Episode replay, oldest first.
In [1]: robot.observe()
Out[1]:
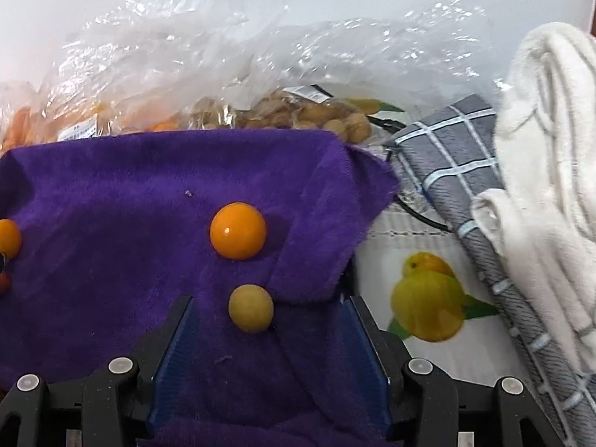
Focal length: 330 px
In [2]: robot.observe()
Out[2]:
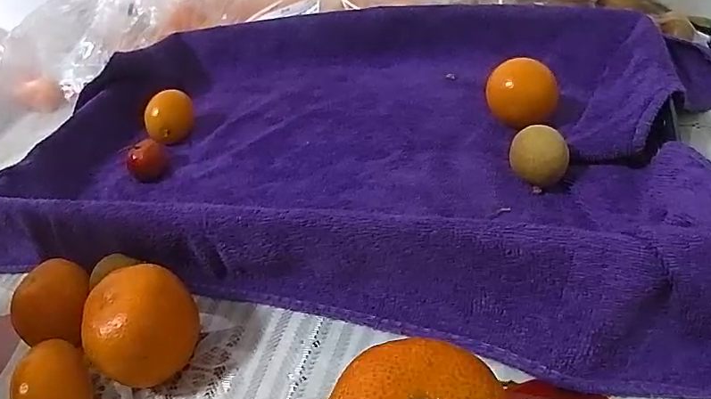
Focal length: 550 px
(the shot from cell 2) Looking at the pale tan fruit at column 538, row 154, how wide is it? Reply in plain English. From the image, the width of the pale tan fruit at column 538, row 154 is estimated at 2.4 cm.
